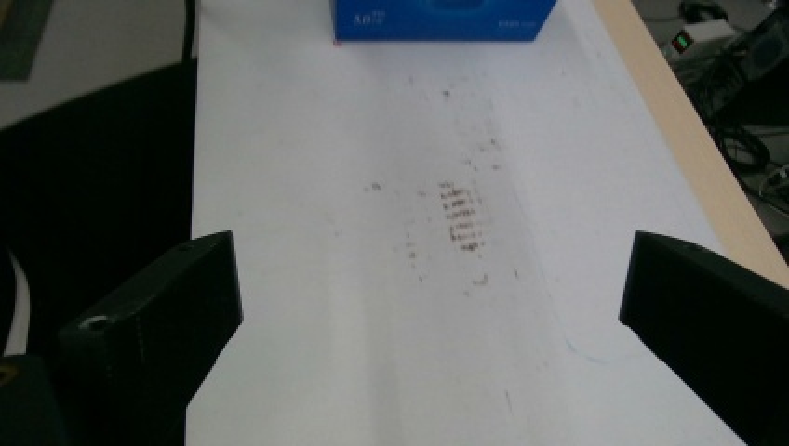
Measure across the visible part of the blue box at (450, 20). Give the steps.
True size: about 24.0 cm
Endpoints: (335, 20), (544, 20)
Size in pixels = 544 - 335 = 209 px
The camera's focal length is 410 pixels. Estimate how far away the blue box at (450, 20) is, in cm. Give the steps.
Distance = focal length * true size / size in pixels = 410 * 24.0 / 209 = 47.1 cm
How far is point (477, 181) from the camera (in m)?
0.401
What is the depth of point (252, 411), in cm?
29.3
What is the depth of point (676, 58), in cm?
142.5
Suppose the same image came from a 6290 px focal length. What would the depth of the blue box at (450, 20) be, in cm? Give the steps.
Distance = focal length * true size / size in pixels = 6290 * 24.0 / 209 = 722.3 cm
